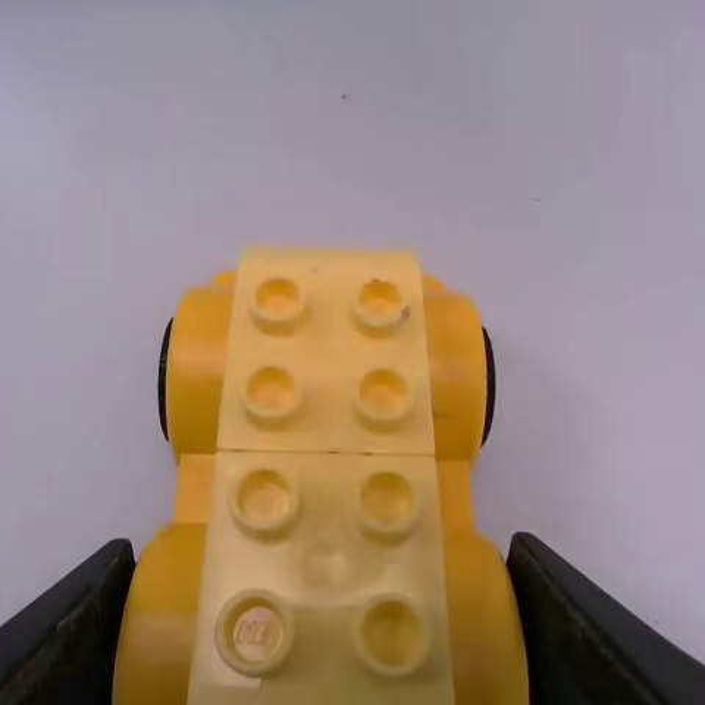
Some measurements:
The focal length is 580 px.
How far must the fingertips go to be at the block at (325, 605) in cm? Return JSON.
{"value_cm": 2}
